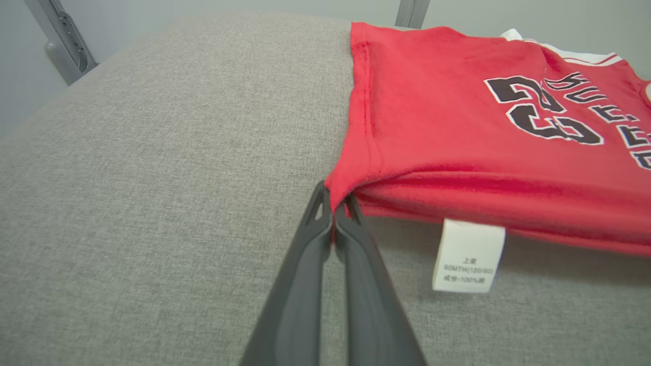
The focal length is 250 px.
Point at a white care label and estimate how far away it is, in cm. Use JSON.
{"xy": [471, 245], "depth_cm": 10.4}
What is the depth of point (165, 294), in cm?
11.9
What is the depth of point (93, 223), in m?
0.135
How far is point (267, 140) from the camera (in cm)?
17.9
